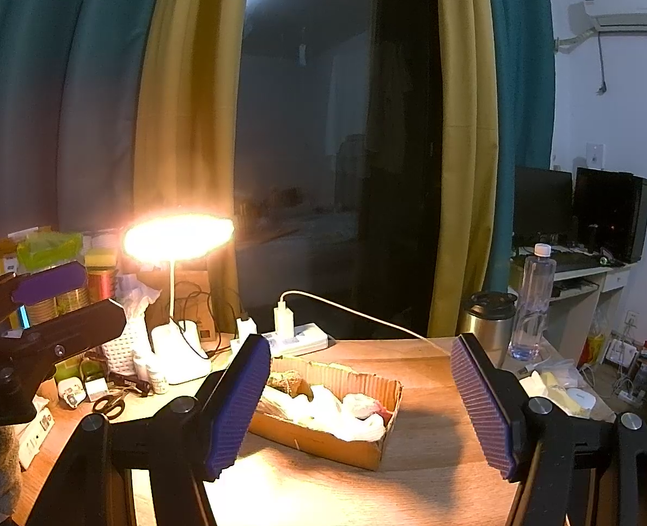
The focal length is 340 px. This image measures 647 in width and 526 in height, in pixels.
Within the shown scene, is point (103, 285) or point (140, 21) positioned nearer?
point (103, 285)

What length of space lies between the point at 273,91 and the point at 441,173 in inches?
23.09

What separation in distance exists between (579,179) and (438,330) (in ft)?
4.058

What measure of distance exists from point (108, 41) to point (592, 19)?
7.871 feet

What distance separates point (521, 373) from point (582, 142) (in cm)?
179.4

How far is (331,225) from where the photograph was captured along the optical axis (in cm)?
106.4

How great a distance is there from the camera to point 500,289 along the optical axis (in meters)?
1.111

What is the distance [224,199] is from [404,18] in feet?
3.160

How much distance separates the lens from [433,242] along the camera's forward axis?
108.5cm

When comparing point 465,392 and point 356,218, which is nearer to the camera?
point 465,392

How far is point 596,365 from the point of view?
144.1cm

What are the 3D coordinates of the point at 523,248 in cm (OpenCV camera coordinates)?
(90.4, -5.8, 133.3)

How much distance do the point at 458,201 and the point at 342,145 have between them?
0.420m

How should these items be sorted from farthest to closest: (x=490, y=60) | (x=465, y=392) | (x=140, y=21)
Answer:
1. (x=490, y=60)
2. (x=140, y=21)
3. (x=465, y=392)

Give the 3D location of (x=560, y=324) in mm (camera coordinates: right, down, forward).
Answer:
(1152, 317, 1328)

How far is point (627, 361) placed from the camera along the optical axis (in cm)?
129.0

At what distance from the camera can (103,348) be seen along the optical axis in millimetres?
492

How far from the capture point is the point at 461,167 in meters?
0.948

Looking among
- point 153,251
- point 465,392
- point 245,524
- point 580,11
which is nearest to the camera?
point 465,392

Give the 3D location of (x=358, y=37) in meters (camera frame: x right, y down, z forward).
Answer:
(0.104, -0.797, 0.990)

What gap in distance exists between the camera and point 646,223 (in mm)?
1123

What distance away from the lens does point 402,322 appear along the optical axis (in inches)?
46.33

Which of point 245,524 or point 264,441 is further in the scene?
point 264,441
